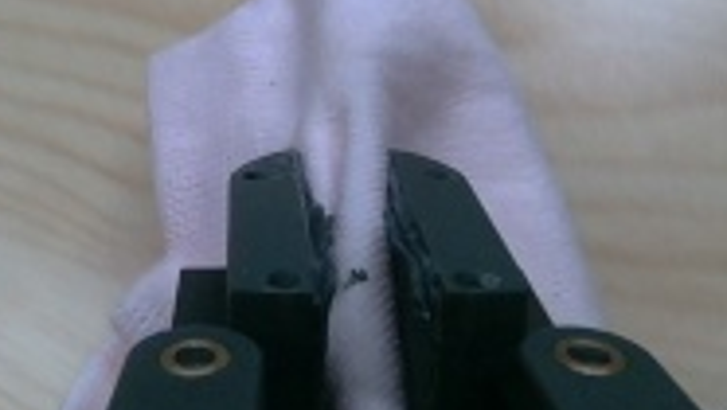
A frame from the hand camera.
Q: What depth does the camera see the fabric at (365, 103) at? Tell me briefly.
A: The depth of the fabric at (365, 103) is 11.3 centimeters.
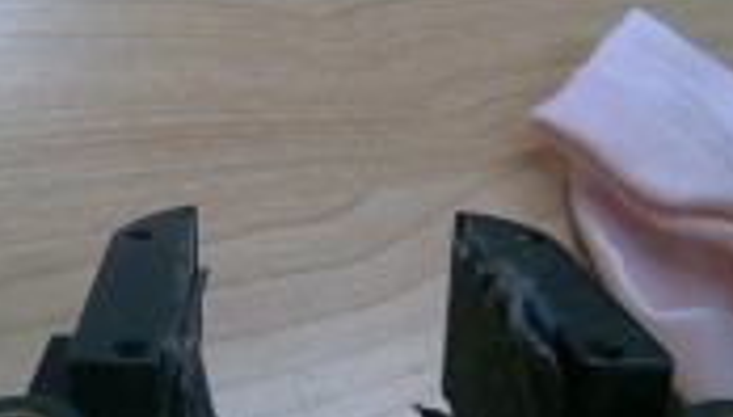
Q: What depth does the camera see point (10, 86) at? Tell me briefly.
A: The depth of point (10, 86) is 15.2 centimeters.
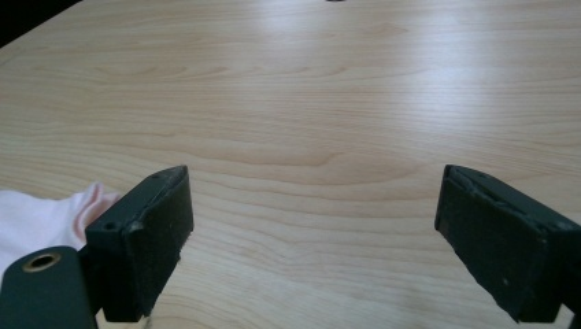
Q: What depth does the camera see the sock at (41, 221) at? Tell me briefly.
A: The depth of the sock at (41, 221) is 19.9 centimeters.
